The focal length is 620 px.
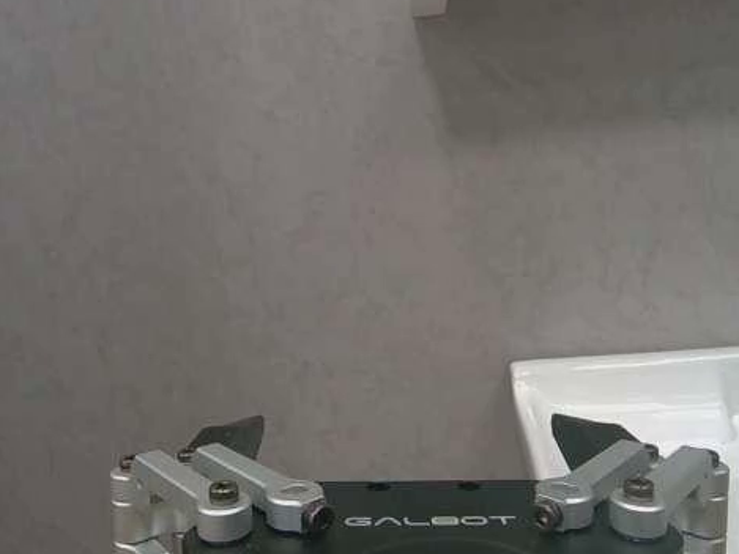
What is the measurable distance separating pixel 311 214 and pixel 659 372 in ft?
0.181

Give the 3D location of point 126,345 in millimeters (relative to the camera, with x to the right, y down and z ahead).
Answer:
(-39, 11, 100)

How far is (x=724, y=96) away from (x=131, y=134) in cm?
8.4

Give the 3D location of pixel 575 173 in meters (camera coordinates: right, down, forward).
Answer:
(0.029, -0.015, 0.087)

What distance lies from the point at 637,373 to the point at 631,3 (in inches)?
2.00

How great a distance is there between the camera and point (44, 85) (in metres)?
0.093

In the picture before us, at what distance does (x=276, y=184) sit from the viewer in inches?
3.60

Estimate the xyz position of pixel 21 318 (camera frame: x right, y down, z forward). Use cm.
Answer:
(-5.7, 0.7, 10.1)

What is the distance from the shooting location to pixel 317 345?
0.315 feet

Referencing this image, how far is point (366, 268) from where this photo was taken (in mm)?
93

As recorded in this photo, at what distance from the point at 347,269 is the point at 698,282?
0.167ft

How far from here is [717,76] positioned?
82 millimetres

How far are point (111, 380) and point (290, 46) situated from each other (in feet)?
0.197

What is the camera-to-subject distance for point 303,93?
0.088 meters

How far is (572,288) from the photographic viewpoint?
0.295ft

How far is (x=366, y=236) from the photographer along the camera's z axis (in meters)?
0.092

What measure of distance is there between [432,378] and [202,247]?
0.133ft

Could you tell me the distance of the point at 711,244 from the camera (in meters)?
0.086
